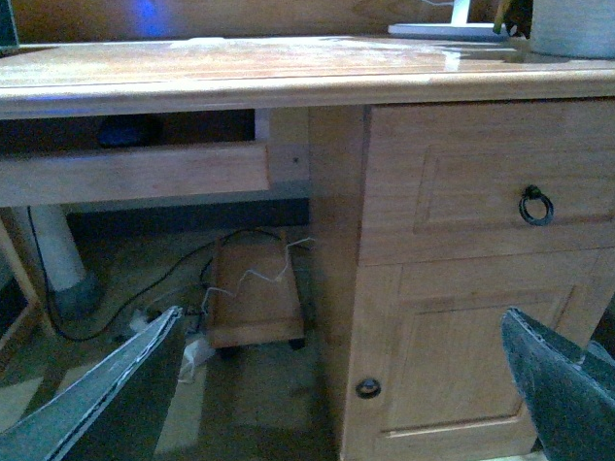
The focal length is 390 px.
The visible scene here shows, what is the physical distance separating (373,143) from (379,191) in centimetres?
5.8

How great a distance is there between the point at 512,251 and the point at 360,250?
0.663 feet

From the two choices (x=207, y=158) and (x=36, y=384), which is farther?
(x=36, y=384)

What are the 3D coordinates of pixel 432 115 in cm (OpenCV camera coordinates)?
(12.6, -11.6, 38.8)

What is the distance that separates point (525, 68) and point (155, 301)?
4.313 feet

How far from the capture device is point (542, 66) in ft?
1.305

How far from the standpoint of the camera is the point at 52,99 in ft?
1.094

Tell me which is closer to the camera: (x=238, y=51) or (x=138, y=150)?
(x=138, y=150)

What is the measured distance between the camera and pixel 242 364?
3.621ft

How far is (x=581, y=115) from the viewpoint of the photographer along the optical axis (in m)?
0.405

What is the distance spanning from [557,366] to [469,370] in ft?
2.018

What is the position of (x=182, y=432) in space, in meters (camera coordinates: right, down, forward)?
(-0.303, 0.489, 0.924)

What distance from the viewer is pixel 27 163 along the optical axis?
36.4 cm

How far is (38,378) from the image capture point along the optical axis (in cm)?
108.2

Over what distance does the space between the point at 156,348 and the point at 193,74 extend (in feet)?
1.141

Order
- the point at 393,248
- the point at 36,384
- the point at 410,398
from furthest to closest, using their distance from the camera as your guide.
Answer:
the point at 36,384 > the point at 410,398 > the point at 393,248

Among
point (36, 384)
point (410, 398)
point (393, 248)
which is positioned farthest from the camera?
point (36, 384)

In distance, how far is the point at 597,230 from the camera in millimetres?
495

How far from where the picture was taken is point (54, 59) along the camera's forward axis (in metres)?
0.486

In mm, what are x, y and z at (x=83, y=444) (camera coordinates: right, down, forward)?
(-37, 35, 62)

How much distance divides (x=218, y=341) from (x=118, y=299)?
0.513m

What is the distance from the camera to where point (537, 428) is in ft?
0.287

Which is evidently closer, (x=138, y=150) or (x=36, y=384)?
(x=138, y=150)
